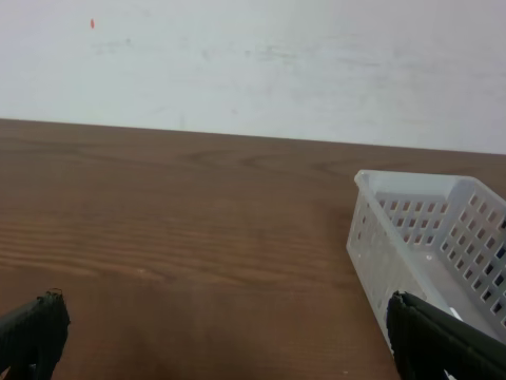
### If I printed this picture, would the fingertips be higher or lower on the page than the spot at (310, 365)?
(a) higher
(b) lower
(a)

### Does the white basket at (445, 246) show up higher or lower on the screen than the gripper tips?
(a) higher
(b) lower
(a)

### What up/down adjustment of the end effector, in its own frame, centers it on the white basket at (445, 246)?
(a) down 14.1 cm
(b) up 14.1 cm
(a)

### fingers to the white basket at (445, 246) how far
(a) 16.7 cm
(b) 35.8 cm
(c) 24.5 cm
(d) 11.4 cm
(b)

